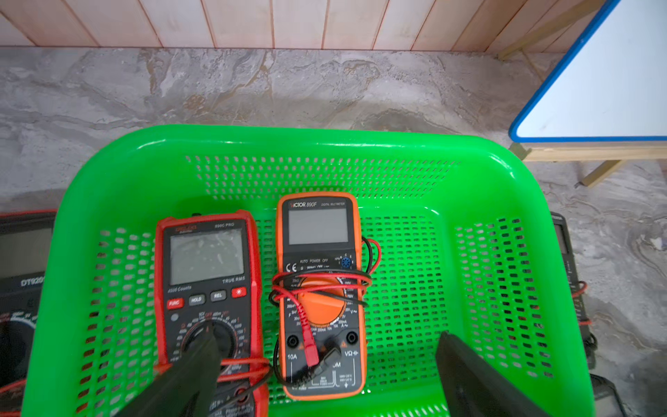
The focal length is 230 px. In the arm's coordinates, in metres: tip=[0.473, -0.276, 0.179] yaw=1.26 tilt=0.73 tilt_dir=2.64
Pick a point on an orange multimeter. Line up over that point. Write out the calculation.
Orange multimeter: at (320, 289)
Spot straight below the gripper: (306, 310)
Error right in the image ≈ 0.011 m
Error up in the image ≈ 0.016 m
Image right, in the arm's axes = (cos(yaw), sin(yaw)) = (cos(1.26), sin(1.26)) = (0.306, 0.952)
Image up, in the arm's axes = (-sin(yaw), cos(yaw)) = (-0.952, 0.306)
Move = error right · image right + error up · image up = 0.011 · (0.306, 0.952) + 0.016 · (-0.952, 0.306) = (-0.012, 0.015) m
Target = tip + move = (0.473, -0.276) + (-0.012, 0.015) = (0.461, -0.261) m
Distance to move = √((-0.012)² + 0.015²) = 0.019 m
Already lined up (within 0.02 m)? 0.019 < 0.02, so yes
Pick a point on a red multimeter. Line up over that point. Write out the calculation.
Red multimeter: at (207, 274)
Spot straight below the gripper: (306, 310)
Error right in the image ≈ -0.079 m
Error up in the image ≈ 0.026 m
Image right, in the arm's axes = (cos(yaw), sin(yaw)) = (cos(1.26), sin(1.26)) = (0.306, 0.952)
Image up, in the arm's axes = (-sin(yaw), cos(yaw)) = (-0.952, 0.306)
Move = error right · image right + error up · image up = -0.079 · (0.306, 0.952) + 0.026 · (-0.952, 0.306) = (-0.049, -0.067) m
Target = tip + move = (0.473, -0.276) + (-0.049, -0.067) = (0.424, -0.343) m
Distance to move = √((-0.049)² + (-0.067)²) = 0.083 m
Already lined up (within 0.02 m)? 0.083 ≥ 0.02, so no
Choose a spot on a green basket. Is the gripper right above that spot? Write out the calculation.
Green basket: at (487, 223)
Spot straight below the gripper: (306, 310)
Error right in the image ≈ 0.185 m
Error up in the image ≈ 0.074 m
Image right, in the arm's axes = (cos(yaw), sin(yaw)) = (cos(1.26), sin(1.26)) = (0.306, 0.952)
Image up, in the arm's axes = (-sin(yaw), cos(yaw)) = (-0.952, 0.306)
Move = error right · image right + error up · image up = 0.185 · (0.306, 0.952) + 0.074 · (-0.952, 0.306) = (-0.014, 0.199) m
Target = tip + move = (0.473, -0.276) + (-0.014, 0.199) = (0.459, -0.077) m
Distance to move = √((-0.014)² + 0.199²) = 0.199 m
Lined up (within 0.02 m)? 0.199 ≥ 0.02, so no
